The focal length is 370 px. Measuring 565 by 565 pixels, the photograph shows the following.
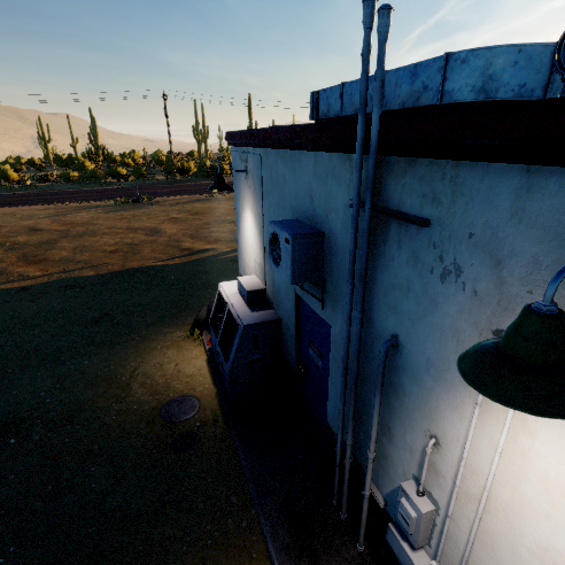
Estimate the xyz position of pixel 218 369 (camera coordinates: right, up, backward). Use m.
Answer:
(-1.25, -1.73, -7.17)

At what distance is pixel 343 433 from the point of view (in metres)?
4.13

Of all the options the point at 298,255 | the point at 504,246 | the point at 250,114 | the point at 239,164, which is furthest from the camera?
the point at 250,114

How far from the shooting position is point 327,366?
4521mm

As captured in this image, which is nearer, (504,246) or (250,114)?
(504,246)

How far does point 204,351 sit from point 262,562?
4682mm

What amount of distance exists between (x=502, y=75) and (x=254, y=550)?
17.3ft

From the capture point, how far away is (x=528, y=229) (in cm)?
179

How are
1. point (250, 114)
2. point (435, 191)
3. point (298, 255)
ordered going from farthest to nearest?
1. point (250, 114)
2. point (298, 255)
3. point (435, 191)

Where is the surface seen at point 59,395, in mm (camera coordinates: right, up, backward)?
(-4237, -2164, -6923)

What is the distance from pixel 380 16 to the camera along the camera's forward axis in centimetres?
248

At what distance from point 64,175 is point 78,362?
123 ft

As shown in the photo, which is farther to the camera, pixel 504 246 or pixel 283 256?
pixel 283 256

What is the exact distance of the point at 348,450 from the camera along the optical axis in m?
3.79

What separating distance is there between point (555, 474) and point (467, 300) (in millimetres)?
996

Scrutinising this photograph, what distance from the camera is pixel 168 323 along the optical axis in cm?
956

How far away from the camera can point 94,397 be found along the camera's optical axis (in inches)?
267

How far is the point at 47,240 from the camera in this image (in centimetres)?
1820

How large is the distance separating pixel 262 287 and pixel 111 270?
380 inches

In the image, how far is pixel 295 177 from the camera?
458 centimetres

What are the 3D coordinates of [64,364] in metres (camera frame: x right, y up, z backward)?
(-4.73, -1.81, -7.99)

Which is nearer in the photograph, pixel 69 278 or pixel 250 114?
pixel 69 278

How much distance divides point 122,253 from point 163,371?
33.1ft
